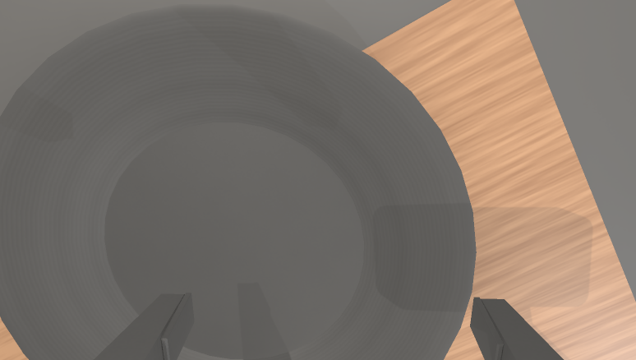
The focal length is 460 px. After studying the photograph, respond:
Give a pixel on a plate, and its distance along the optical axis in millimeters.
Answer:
(226, 202), 179 millimeters

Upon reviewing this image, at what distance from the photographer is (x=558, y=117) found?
0.551 ft

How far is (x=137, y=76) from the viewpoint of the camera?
15.6 centimetres

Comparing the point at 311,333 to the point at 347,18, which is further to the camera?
the point at 311,333

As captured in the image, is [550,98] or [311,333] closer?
[550,98]

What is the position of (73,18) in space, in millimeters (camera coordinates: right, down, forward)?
(-87, -57, 165)

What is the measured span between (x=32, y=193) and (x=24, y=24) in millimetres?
61

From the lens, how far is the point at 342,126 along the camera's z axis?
162 mm

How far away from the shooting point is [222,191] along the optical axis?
0.178 metres

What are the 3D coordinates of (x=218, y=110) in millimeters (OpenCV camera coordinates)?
(-36, -25, 166)

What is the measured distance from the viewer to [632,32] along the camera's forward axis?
0.158m

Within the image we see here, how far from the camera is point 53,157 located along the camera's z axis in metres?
0.167

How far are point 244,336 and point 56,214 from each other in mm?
89

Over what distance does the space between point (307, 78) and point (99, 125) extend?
7.7 centimetres

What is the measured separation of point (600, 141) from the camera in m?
0.170

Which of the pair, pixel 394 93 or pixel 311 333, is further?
pixel 311 333

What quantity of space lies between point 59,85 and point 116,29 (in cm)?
2.9

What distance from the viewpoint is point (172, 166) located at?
175 millimetres
